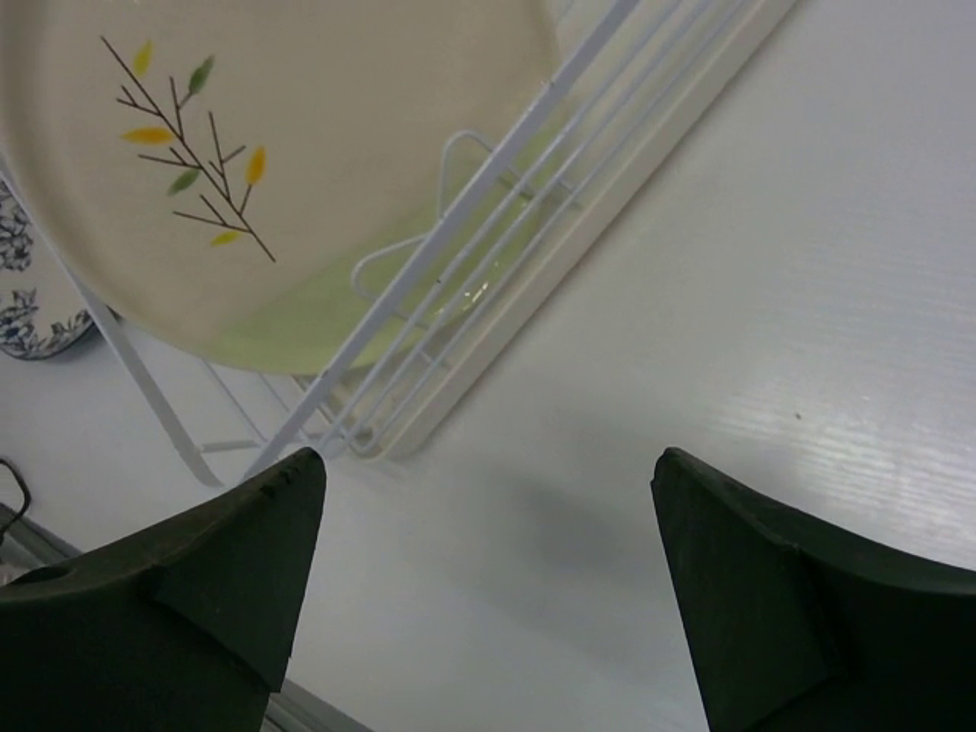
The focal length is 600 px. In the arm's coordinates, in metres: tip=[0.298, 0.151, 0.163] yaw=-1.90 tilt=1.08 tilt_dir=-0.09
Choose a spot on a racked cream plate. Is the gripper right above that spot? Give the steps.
Racked cream plate: pixel (307, 170)
Spot straight below the gripper: (629, 474)
Error right in the image ~ -0.089 m
Error up in the image ~ 0.115 m
Image right, in the arm's axes = (cos(yaw), sin(yaw)) = (cos(-1.90), sin(-1.90)) = (-0.323, -0.946)
Image up, in the arm's axes = (-sin(yaw), cos(yaw)) = (0.946, -0.323)
Move = error right * image right + error up * image up = -0.089 * (-0.323, -0.946) + 0.115 * (0.946, -0.323) = (0.138, 0.047) m
Goal = tip + move = (0.298, 0.151) + (0.138, 0.047) = (0.436, 0.198) m
Distance to move = sqrt(0.138**2 + 0.047**2) = 0.146 m
Lined up (within 0.02 m)? 0.146 >= 0.02, so no
